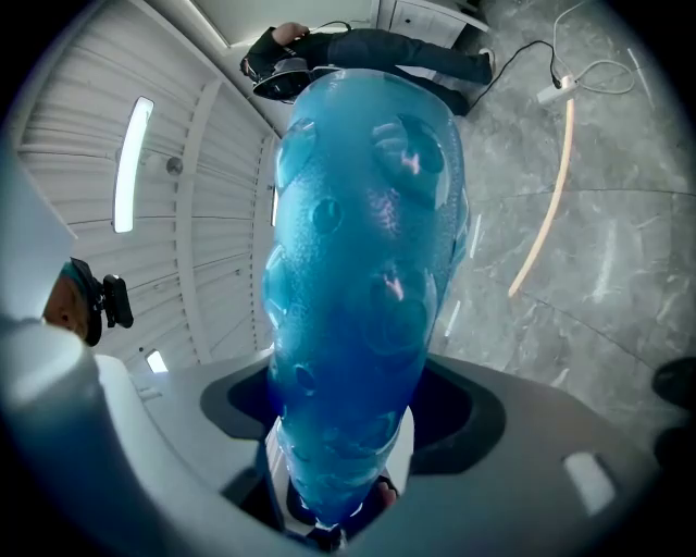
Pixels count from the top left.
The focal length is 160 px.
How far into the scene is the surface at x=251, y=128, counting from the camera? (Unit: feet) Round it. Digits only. 8
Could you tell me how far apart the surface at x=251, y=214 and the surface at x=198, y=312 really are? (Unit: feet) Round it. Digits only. 7
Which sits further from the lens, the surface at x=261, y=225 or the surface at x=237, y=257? surface at x=261, y=225
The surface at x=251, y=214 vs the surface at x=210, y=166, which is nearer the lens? surface at x=210, y=166
